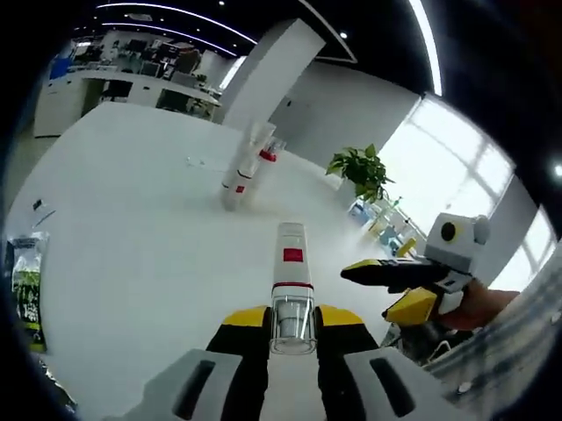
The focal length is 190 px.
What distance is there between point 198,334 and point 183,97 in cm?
326.9

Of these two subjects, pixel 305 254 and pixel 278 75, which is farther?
pixel 278 75

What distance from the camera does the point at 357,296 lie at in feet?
1.277

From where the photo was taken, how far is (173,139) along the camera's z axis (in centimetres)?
46.2

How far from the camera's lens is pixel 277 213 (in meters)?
0.476

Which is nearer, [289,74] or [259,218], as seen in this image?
[259,218]

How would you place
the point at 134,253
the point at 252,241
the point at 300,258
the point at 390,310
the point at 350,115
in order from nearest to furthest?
1. the point at 390,310
2. the point at 300,258
3. the point at 134,253
4. the point at 252,241
5. the point at 350,115

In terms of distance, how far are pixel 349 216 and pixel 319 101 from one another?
9.117 feet

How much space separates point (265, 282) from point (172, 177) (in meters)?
0.292

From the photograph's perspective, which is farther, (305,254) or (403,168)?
(403,168)

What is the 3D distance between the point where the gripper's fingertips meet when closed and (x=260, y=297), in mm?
144

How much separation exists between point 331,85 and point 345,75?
1.098ft

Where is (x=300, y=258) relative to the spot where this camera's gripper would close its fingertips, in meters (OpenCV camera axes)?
(0.011, -0.022, 0.017)

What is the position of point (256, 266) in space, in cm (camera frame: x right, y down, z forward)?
(-5.3, 7.3, 29.6)

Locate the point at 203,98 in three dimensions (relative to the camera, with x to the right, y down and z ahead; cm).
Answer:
(-106.7, -153.1, 174.3)

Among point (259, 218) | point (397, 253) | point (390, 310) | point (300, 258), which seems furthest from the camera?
point (397, 253)

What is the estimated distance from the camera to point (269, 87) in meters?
2.185

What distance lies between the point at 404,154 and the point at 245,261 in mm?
2526

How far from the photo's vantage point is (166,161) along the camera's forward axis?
0.361m

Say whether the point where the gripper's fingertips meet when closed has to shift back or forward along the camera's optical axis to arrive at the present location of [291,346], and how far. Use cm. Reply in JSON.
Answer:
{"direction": "back", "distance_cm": 3.8}

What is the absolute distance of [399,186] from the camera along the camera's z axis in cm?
206.8

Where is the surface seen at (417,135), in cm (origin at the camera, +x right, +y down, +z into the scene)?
(172.5, -116.5, 185.4)

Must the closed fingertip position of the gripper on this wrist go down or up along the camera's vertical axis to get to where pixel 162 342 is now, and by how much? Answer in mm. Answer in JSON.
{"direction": "down", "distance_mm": 73}

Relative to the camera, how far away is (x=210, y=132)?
69.9 cm

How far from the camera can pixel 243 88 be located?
2.027m

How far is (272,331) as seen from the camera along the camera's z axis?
9.3 centimetres

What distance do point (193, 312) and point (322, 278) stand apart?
266mm
